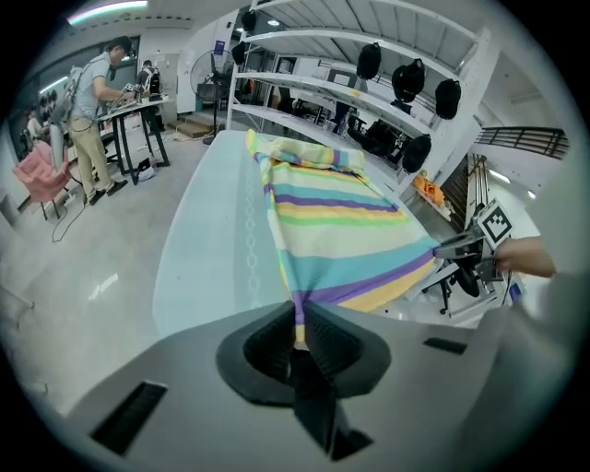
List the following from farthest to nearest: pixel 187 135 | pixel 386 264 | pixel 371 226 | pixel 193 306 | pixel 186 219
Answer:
pixel 187 135, pixel 371 226, pixel 386 264, pixel 186 219, pixel 193 306

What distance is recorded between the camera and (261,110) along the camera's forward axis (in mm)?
1159

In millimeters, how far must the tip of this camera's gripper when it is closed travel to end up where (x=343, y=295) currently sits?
60

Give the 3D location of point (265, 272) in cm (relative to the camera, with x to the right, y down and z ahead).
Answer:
(-3.2, 4.0, 14.4)

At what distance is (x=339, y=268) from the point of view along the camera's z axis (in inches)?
6.21

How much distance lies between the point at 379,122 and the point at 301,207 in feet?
7.316

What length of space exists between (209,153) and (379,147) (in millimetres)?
1796

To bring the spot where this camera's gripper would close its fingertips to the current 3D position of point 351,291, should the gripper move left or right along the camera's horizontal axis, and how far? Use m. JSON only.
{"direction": "right", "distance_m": 0.057}

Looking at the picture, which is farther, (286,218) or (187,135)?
(187,135)

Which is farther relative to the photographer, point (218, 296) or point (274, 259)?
point (274, 259)

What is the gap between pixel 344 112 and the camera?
188.4 centimetres

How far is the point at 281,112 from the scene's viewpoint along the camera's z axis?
1407mm

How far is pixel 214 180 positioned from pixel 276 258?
185 millimetres

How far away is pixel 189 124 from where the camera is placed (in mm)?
2029

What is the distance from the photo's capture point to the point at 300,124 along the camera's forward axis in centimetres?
103.7

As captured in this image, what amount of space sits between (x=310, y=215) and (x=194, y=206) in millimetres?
176

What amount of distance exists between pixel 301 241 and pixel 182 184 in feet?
4.972

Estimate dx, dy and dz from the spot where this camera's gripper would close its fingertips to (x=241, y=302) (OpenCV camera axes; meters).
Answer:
(-0.058, 0.011, 0.008)

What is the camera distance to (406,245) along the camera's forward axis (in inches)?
9.96

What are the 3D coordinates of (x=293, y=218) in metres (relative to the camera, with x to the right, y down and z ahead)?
(-0.003, -0.024, 0.204)

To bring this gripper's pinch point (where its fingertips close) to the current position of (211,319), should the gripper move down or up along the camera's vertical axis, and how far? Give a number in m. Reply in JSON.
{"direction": "down", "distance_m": 0.021}

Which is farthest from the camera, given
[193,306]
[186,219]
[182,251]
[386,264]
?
[386,264]

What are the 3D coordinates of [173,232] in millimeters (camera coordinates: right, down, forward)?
(-149, -3, 137)

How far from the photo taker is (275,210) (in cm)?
19.6

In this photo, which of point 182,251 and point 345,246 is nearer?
point 182,251

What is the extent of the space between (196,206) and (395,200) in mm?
568

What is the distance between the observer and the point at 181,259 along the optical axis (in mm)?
123
